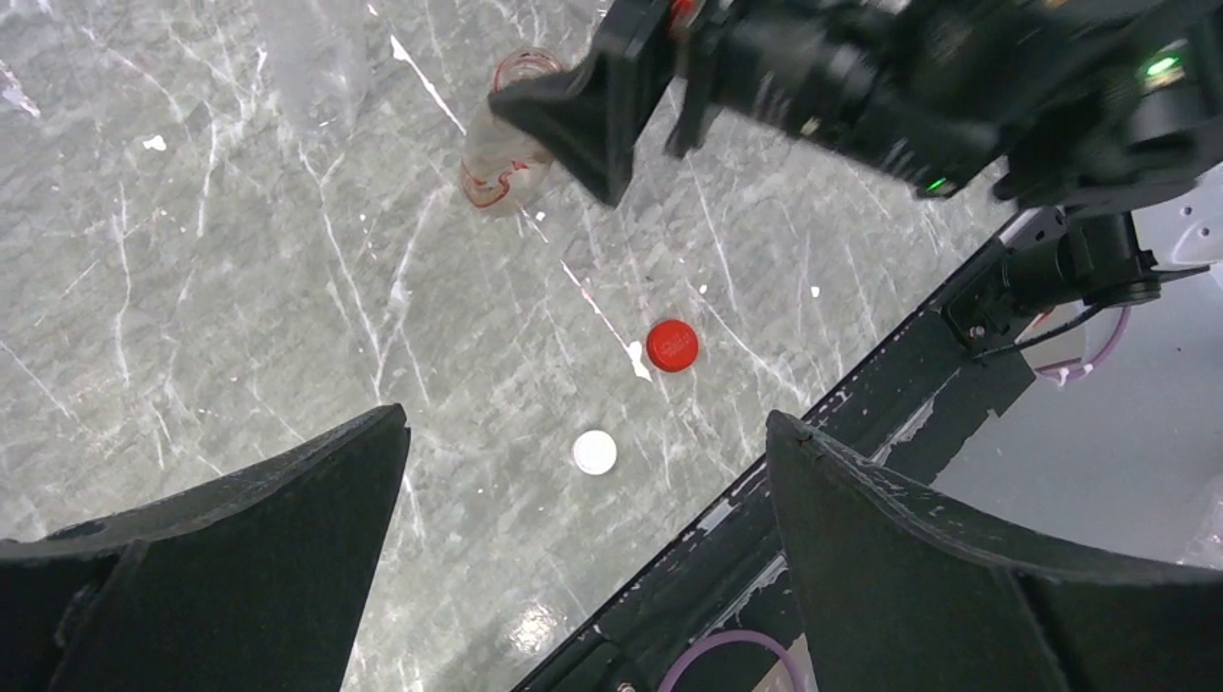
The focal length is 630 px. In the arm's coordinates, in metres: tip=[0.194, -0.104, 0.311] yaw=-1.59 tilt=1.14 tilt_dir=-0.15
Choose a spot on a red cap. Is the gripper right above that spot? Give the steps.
Red cap: pixel (672, 346)
Going straight down, the gripper lands at: (479, 468)
Gap right in the image ≈ 0.140 m
Gap up in the image ≈ 0.096 m
Image right, in the arm's axes = (cos(yaw), sin(yaw)) = (cos(-1.59), sin(-1.59)) = (-0.019, -1.000)
Image up, in the arm's axes = (-sin(yaw), cos(yaw)) = (1.000, -0.019)
Move = gap right × image right + gap up × image up = 0.140 × (-0.019, -1.000) + 0.096 × (1.000, -0.019) = (0.093, -0.142) m
New position = tip + move = (0.194, -0.104) + (0.093, -0.142) = (0.287, -0.246) m
Distance to move = √(0.093² + (-0.142)²) = 0.170 m
Lined up (within 0.02 m)? 0.170 ≥ 0.02, so no
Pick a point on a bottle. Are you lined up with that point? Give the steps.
Bottle: pixel (312, 29)
Going straight down, the gripper lands at: (479, 468)
Gap right in the image ≈ -0.141 m
Gap up in the image ≈ 0.312 m
Image right, in the arm's axes = (cos(yaw), sin(yaw)) = (cos(-1.59), sin(-1.59)) = (-0.019, -1.000)
Image up, in the arm's axes = (-sin(yaw), cos(yaw)) = (1.000, -0.019)
Move = gap right × image right + gap up × image up = -0.141 × (-0.019, -1.000) + 0.312 × (1.000, -0.019) = (0.315, 0.135) m
New position = tip + move = (0.194, -0.104) + (0.315, 0.135) = (0.509, 0.031) m
Distance to move = √(0.315² + 0.135²) = 0.343 m
Lined up (within 0.02 m)? 0.343 ≥ 0.02, so no
